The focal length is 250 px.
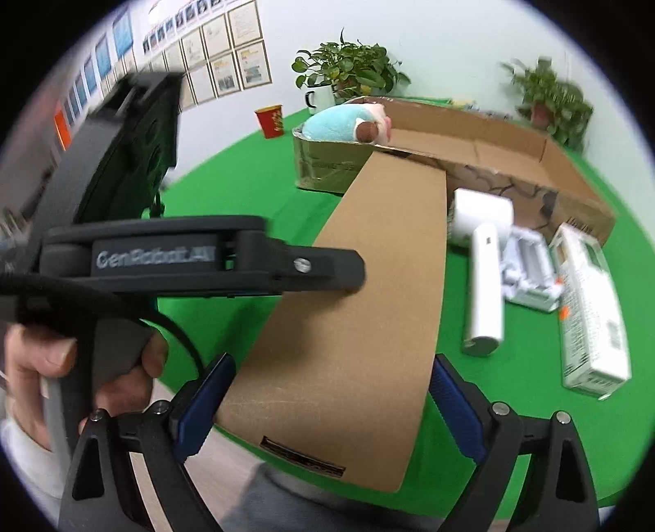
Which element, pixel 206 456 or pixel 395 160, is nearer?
pixel 395 160

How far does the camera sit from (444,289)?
0.653ft

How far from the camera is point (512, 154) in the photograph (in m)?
0.384

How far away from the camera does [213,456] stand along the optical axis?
0.716 metres

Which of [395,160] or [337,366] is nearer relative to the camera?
[337,366]

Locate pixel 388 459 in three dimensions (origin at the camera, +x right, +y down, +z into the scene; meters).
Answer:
(0.023, 0.067, 0.076)

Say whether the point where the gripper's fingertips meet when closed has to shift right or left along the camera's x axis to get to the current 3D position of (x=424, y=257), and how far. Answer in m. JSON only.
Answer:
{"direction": "right", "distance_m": 0.055}

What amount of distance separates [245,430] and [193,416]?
23 mm

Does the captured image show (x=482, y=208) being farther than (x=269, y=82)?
No

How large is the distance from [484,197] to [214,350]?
27.3 centimetres

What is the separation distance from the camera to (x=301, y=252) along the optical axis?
0.098 m

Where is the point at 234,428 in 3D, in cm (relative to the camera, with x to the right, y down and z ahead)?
(-3.8, 5.8, 8.3)

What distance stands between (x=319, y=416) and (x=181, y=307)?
190 mm

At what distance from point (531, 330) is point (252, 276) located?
0.218 m

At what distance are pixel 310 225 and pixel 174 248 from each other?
22.3 cm

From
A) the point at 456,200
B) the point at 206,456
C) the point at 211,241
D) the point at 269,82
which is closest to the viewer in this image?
the point at 211,241

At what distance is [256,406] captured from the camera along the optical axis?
3.52 inches

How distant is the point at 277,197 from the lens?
0.335 m

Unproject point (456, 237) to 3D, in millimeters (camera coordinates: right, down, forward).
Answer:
(116, -41, 206)

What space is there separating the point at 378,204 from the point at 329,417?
14.3 cm

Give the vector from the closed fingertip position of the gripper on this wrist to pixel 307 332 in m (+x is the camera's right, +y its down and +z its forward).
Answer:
(-0.011, -0.014, -0.018)

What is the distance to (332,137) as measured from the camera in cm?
25.5

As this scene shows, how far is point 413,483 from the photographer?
10.9 cm

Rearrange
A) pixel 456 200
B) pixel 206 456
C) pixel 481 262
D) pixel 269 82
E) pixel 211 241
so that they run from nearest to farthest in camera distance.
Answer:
pixel 211 241
pixel 481 262
pixel 456 200
pixel 206 456
pixel 269 82

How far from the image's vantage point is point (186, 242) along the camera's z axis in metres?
0.063

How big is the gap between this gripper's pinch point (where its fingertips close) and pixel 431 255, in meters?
0.081

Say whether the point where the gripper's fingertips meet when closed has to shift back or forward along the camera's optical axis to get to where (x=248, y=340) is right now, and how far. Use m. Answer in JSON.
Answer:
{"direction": "forward", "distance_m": 0.058}
